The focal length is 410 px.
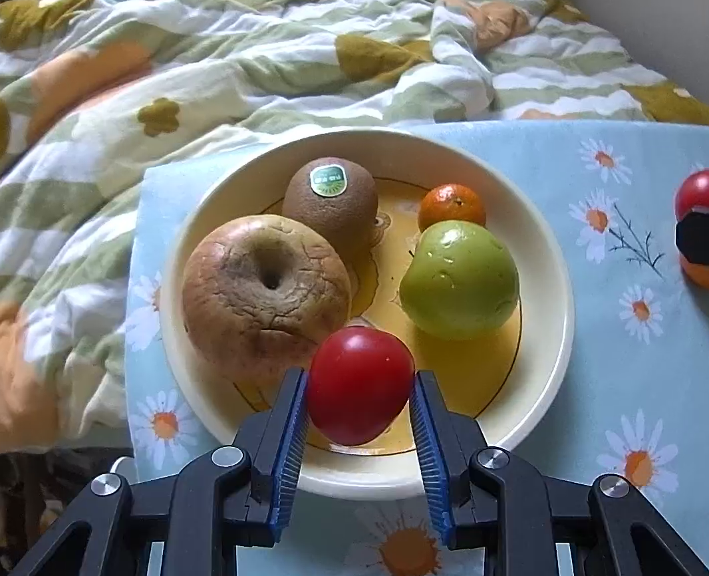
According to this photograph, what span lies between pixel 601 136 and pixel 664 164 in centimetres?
7.3

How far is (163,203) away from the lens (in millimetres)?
249

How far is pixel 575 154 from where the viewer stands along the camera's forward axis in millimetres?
285

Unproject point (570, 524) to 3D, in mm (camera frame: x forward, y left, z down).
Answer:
(62, -41, 46)

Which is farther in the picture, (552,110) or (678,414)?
(552,110)

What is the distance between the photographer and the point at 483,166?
0.724 ft

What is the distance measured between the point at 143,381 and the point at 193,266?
0.086 meters

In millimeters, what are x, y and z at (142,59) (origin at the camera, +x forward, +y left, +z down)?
(587, 387, -410)

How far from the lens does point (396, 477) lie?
146 mm

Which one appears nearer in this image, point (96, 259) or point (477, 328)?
point (477, 328)

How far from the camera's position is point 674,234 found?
0.818 feet

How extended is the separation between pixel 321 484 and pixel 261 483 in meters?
0.074

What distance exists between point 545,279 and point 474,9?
31.52 inches

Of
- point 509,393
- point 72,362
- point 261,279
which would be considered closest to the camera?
point 261,279

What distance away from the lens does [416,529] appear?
162 millimetres

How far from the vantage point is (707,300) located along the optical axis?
0.724 feet

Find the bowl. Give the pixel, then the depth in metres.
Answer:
[554, 262], 0.192 metres

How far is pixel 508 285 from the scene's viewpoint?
0.170m
